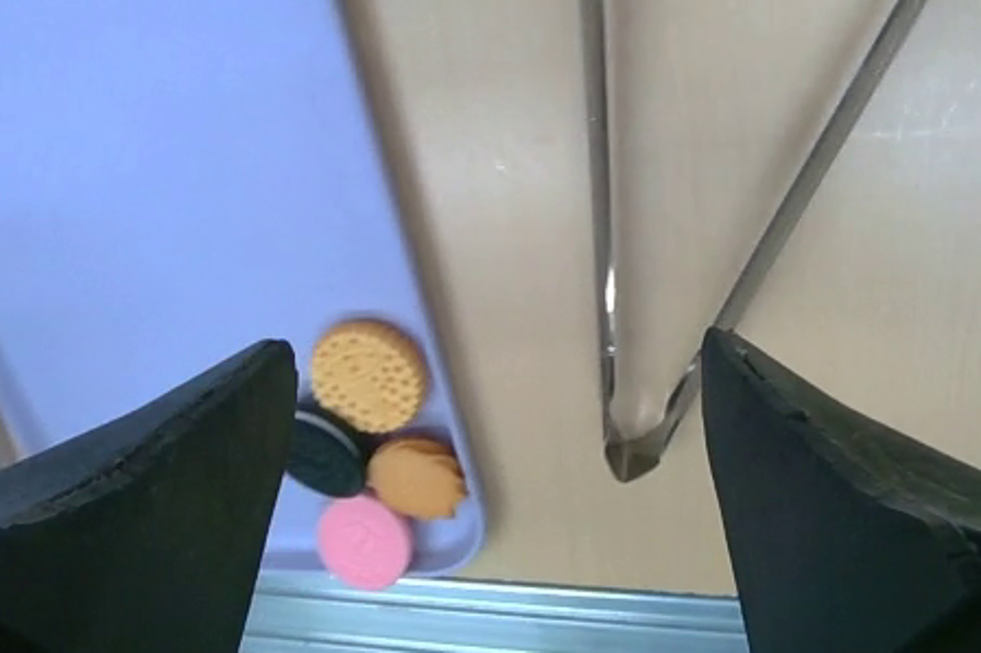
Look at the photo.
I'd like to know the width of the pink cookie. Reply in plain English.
roughly 1.7 inches
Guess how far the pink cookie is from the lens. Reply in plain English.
Depth: 14.5 inches.
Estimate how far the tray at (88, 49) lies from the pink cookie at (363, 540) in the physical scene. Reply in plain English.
I'd say 8.9 inches.
